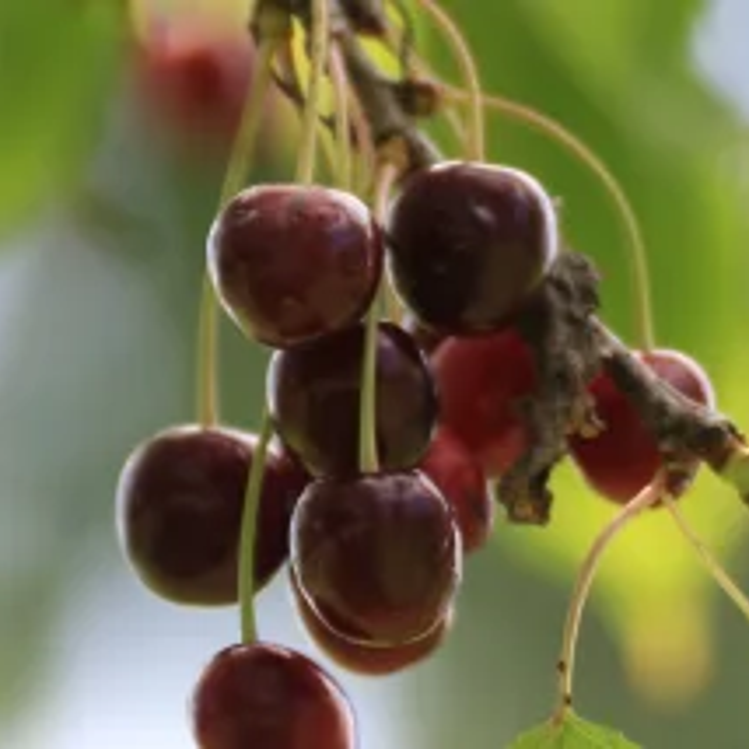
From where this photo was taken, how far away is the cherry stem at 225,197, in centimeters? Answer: Maybe 40.0 cm.
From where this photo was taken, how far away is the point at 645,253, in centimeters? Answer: Maybe 53.8 cm.
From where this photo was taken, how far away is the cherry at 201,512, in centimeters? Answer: Maybe 41.0 cm.
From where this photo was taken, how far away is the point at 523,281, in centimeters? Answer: Maybe 37.5 cm.
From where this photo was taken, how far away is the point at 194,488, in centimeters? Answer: Maybe 41.0 cm.
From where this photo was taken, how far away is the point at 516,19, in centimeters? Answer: Maybe 55.3 cm.
